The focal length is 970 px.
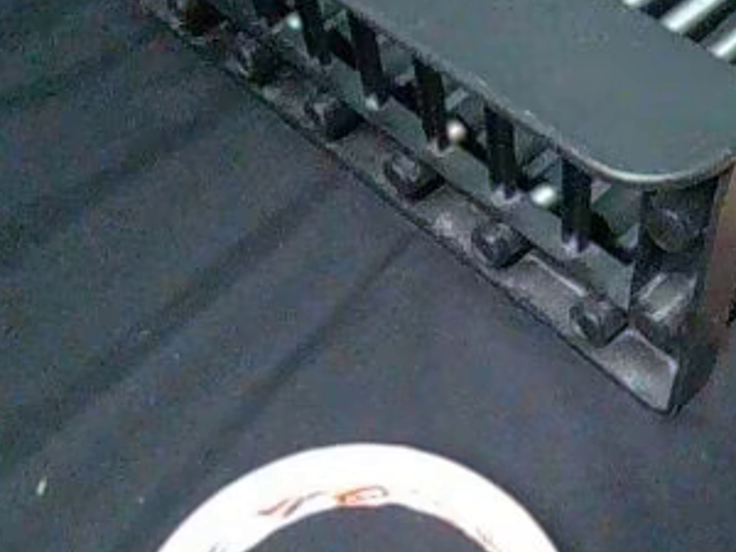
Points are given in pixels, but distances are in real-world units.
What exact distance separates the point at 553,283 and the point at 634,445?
4.5 cm

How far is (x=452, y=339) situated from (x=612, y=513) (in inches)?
2.29

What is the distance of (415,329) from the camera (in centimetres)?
23.5

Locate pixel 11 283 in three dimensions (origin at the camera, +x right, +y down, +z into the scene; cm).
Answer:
(-9.2, 0.3, 26.6)

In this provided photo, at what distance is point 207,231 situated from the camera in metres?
0.266

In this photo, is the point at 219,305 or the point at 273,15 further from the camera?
the point at 273,15

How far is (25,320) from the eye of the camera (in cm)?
25.8

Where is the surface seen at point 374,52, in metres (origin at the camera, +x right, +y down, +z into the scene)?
(0.002, -0.053, 0.242)

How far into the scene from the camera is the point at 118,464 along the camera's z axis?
0.226 metres

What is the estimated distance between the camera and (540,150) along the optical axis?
23.7cm

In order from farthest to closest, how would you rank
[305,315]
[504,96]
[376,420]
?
[305,315] → [376,420] → [504,96]

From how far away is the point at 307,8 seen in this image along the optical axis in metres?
0.256

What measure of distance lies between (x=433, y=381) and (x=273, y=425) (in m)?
0.038

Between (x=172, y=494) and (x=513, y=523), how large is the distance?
0.256 ft

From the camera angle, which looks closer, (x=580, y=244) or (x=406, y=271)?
(x=580, y=244)

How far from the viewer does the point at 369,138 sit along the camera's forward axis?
0.885 feet

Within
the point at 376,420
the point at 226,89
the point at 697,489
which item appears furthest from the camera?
the point at 226,89

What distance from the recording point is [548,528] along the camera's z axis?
0.198m

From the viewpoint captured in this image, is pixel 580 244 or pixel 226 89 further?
pixel 226 89

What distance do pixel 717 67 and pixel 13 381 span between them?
18.1cm

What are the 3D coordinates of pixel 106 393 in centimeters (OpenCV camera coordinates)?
(-6.2, 2.9, 23.9)

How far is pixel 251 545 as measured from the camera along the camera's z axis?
20.8cm

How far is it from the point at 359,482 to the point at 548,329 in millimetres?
59
